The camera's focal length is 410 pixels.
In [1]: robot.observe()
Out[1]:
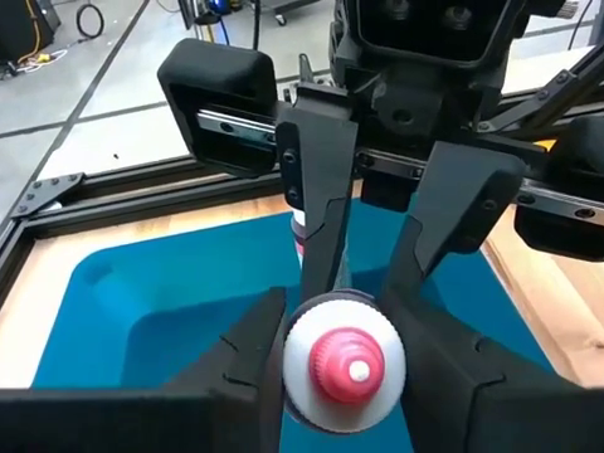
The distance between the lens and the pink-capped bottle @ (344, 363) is 77 millimeters.
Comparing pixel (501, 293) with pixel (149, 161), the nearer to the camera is pixel (501, 293).
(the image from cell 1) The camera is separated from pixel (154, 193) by 393 millimeters.
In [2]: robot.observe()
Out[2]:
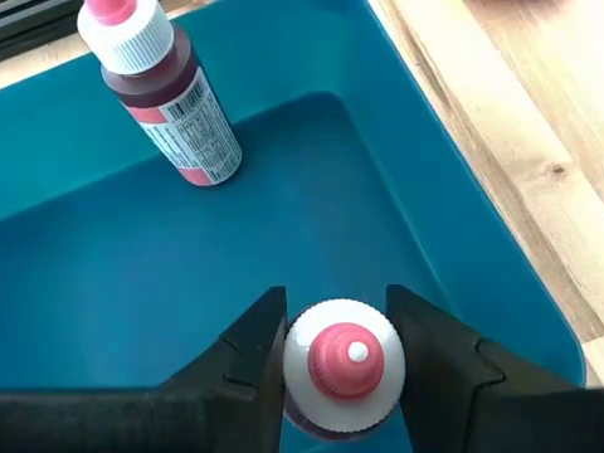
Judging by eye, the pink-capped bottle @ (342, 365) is 75 millimeters from the camera.
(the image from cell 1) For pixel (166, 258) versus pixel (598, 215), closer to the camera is pixel (598, 215).
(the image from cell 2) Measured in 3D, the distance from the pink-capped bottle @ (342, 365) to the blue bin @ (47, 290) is 177 millimeters.
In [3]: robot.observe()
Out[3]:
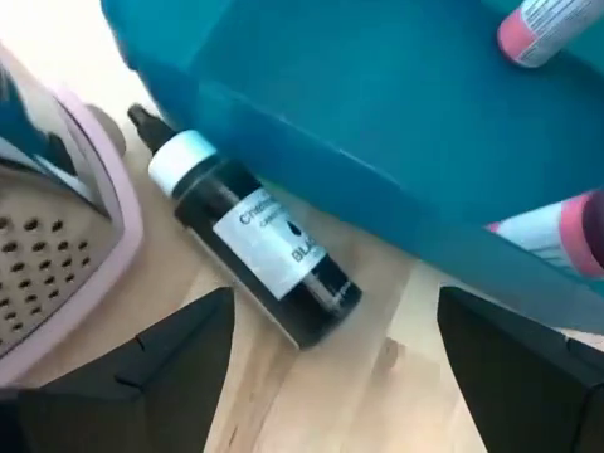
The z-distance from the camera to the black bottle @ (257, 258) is 153 millimeters.
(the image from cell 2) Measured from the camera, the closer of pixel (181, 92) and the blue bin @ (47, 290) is pixel (181, 92).
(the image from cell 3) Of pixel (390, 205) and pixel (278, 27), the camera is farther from pixel (278, 27).
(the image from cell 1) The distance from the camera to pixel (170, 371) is 276 millimeters.
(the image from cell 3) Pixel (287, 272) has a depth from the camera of 153 millimeters.
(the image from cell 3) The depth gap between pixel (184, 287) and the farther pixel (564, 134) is 66 millimeters.
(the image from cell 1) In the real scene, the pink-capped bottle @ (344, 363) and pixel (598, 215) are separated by 121 millimeters, point to point.
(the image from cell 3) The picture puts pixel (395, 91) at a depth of 223 millimeters.
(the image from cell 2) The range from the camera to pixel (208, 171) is 196 millimeters.
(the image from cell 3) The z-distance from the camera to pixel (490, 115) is 233 millimeters.
